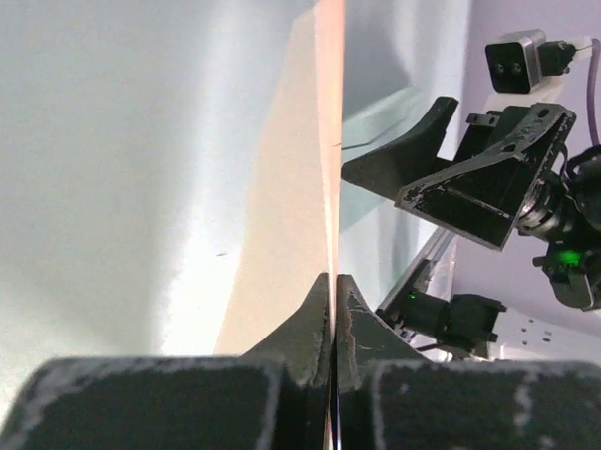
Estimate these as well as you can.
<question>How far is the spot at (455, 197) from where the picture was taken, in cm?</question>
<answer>roughly 27.0 cm</answer>
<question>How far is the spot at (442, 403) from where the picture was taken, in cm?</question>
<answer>roughly 3.1 cm</answer>
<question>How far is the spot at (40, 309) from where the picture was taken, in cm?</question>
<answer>roughly 21.0 cm</answer>
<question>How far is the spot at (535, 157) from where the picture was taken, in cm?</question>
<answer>roughly 26.8 cm</answer>
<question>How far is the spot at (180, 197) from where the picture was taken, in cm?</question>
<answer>roughly 26.2 cm</answer>
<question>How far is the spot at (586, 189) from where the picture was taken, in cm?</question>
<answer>roughly 30.5 cm</answer>
